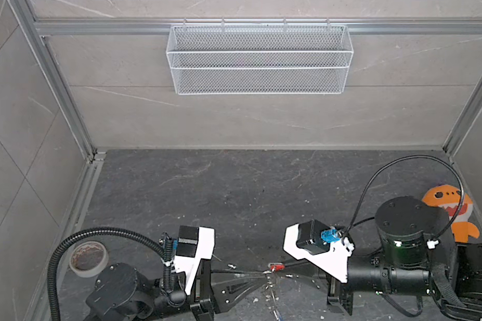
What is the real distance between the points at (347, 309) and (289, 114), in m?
0.772
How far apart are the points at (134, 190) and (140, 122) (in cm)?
21.5
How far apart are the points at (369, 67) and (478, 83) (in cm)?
31.9
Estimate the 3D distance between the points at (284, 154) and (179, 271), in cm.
76.8
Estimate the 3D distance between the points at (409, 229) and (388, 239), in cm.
2.5
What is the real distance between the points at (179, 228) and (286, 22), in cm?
64.6
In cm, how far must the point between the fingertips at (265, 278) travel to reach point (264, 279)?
0.4
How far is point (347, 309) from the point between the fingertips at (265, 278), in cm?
12.3
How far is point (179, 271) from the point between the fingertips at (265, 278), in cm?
12.3
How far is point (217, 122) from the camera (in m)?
1.183
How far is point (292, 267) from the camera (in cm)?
50.6
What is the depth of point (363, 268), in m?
0.462
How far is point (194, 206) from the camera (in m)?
1.090
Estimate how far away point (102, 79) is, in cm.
106.4
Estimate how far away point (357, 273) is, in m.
0.458
